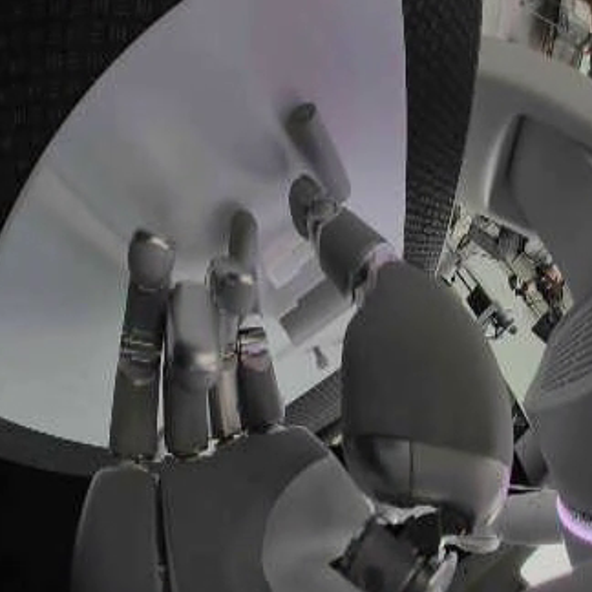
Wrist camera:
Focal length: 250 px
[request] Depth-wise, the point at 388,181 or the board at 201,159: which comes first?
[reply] The board at 201,159
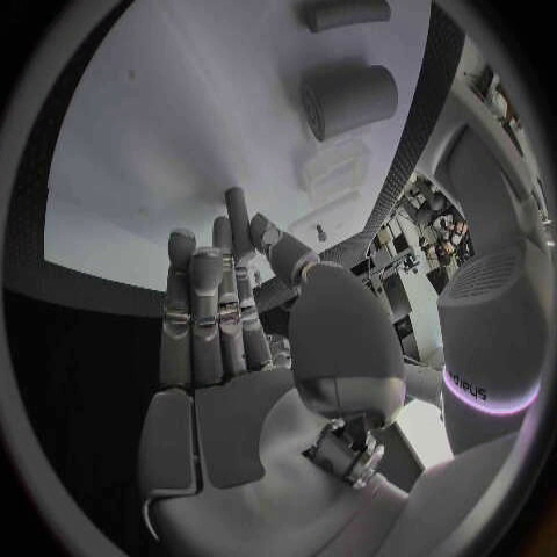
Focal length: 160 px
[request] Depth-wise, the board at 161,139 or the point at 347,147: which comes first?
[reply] The board at 161,139
